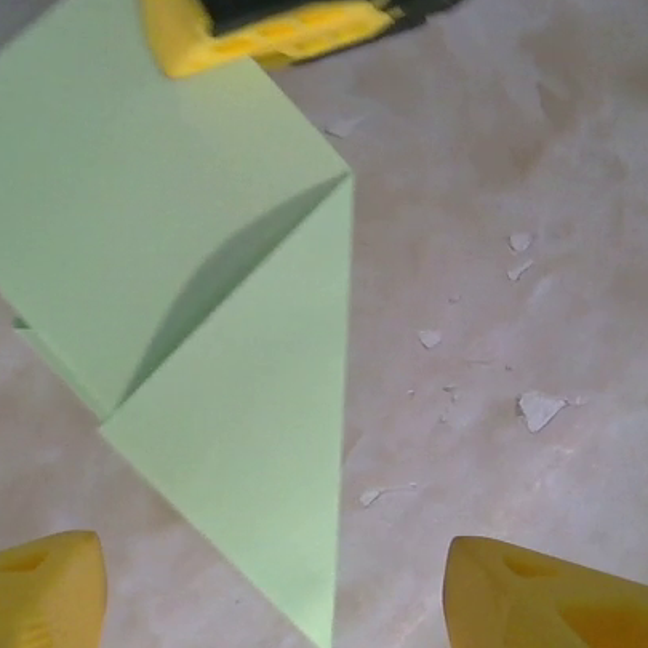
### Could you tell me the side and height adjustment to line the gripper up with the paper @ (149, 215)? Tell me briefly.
About 32 mm left and 29 mm up.

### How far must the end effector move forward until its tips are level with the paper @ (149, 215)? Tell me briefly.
90 mm more.

